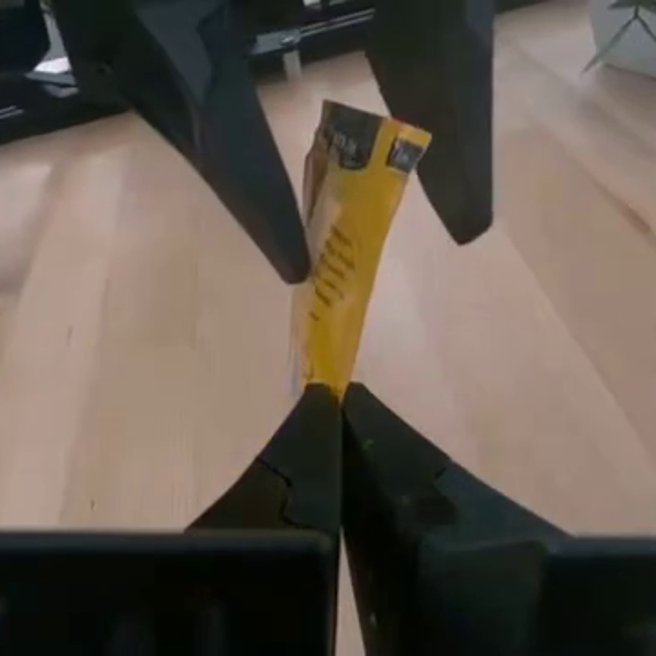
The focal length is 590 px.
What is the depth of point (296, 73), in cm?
43.3
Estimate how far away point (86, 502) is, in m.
0.206
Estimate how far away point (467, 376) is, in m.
0.207
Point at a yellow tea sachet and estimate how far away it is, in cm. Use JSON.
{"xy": [339, 237], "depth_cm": 10.6}
